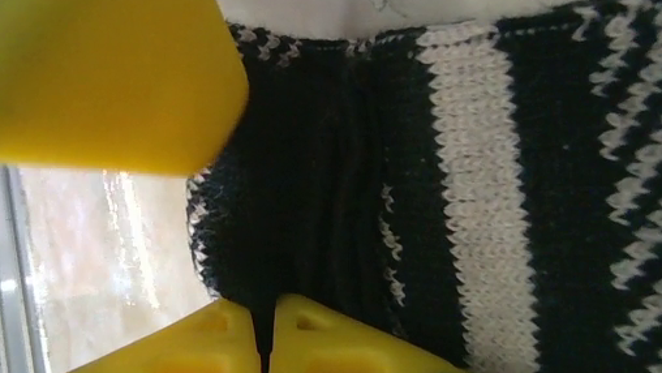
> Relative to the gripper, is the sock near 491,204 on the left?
No.
